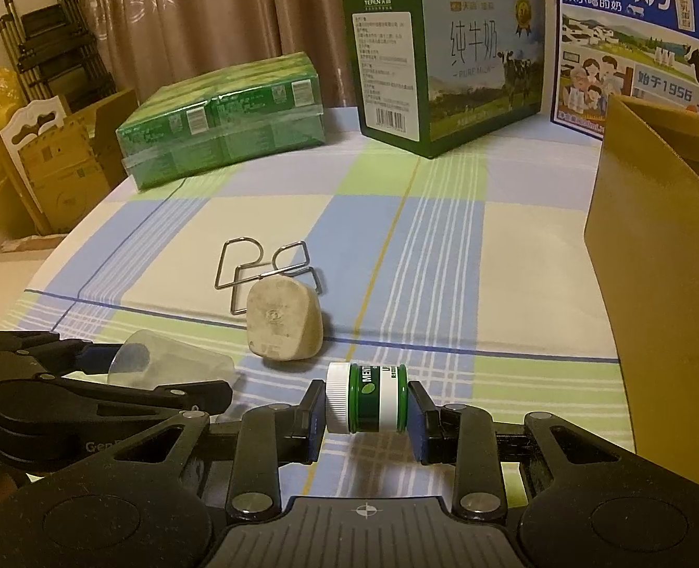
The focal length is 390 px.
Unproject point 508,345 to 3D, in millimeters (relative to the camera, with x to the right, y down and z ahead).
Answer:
(98, 38, 225)

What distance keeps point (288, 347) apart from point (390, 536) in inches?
7.07

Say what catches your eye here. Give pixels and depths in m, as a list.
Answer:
- green jar [370, 398]: 0.134 m

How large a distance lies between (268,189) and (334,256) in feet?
0.490

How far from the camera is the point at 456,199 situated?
0.352 meters

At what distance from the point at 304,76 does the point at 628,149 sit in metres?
0.369

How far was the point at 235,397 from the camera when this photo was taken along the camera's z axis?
0.224 meters

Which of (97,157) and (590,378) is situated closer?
(590,378)

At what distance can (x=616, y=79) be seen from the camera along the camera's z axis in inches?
14.33

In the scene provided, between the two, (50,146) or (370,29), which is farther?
(50,146)

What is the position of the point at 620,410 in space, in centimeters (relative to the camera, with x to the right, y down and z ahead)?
(15.6, 7.2, 17.6)

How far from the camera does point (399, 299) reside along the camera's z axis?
0.267 metres

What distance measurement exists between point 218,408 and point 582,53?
56.6cm

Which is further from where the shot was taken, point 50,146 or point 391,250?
point 50,146

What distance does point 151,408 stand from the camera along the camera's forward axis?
134 mm

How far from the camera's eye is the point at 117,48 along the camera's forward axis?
134.1 cm

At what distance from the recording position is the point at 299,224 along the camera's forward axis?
1.155ft

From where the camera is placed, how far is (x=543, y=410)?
0.619ft
